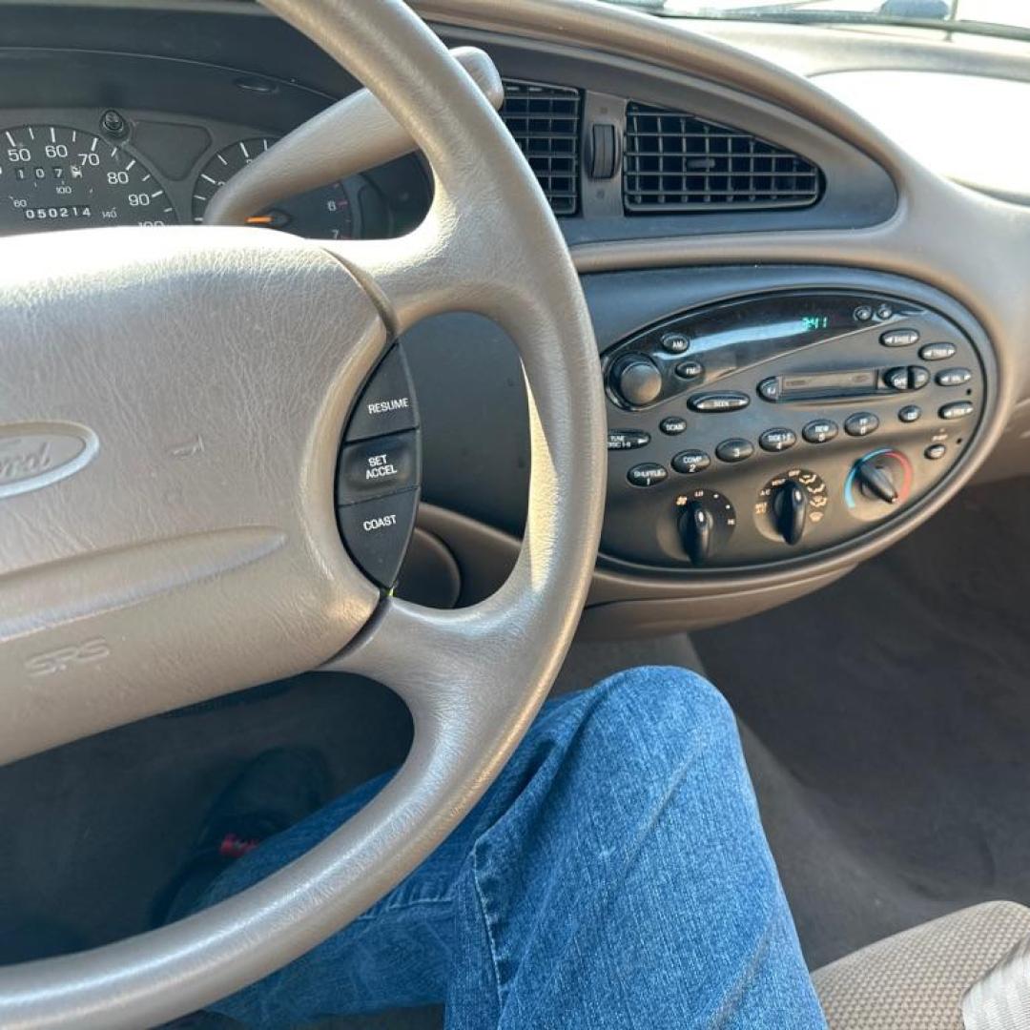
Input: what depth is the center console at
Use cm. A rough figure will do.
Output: approx. 117 cm
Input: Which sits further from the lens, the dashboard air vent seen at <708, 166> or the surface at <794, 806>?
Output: the surface at <794, 806>
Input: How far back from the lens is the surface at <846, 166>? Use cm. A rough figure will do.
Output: approx. 116 cm
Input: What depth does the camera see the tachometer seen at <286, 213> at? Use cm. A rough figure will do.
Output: approx. 104 cm
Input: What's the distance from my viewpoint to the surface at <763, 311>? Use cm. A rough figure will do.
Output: approx. 115 cm
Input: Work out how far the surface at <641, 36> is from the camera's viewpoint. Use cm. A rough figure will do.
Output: approx. 104 cm
